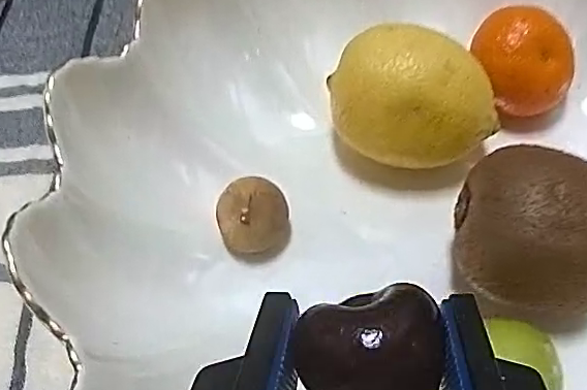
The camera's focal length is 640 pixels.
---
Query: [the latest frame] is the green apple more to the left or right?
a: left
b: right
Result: b
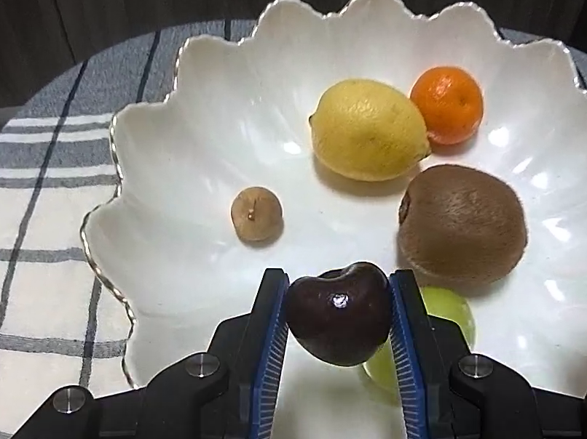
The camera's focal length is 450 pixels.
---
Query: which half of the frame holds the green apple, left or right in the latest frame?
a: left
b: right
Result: b
